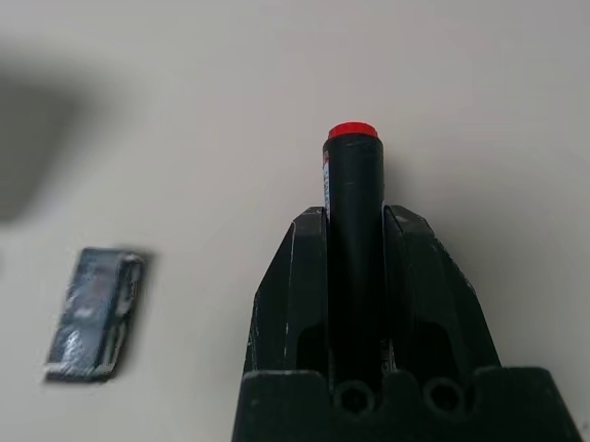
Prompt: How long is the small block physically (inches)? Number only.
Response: 1.7

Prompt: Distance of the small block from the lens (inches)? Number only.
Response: 5.2

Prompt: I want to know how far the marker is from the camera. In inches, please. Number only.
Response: 4.5

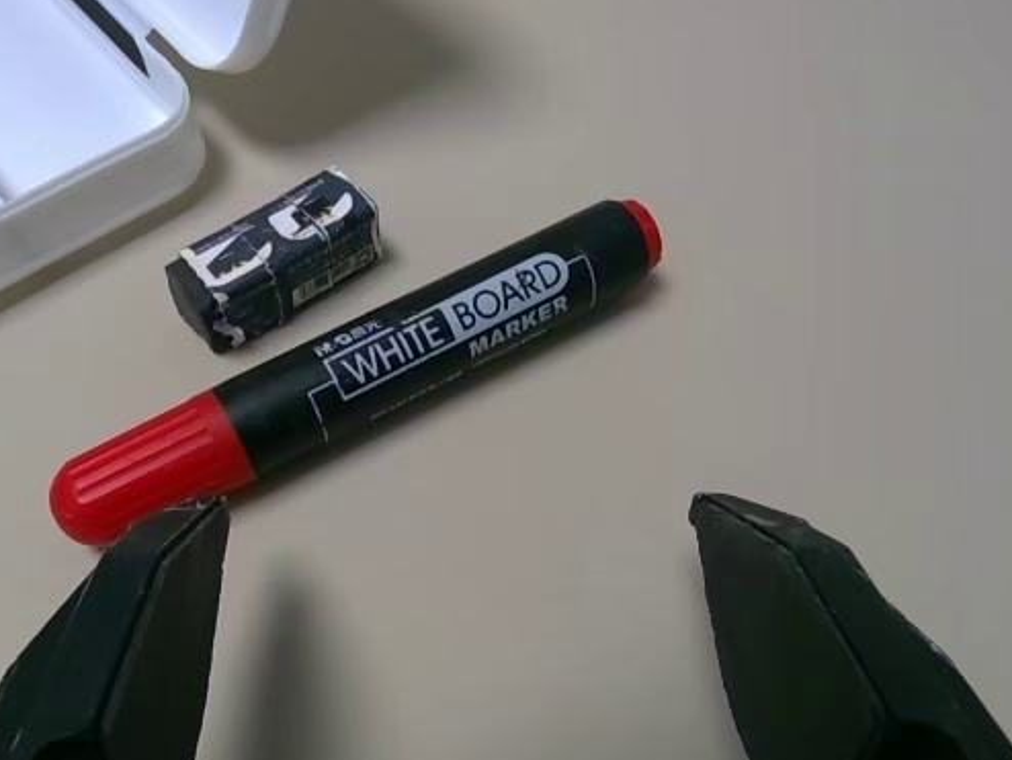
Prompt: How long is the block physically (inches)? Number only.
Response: 1.7

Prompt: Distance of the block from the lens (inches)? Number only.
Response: 6.1

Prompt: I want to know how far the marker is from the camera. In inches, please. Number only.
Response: 5.6

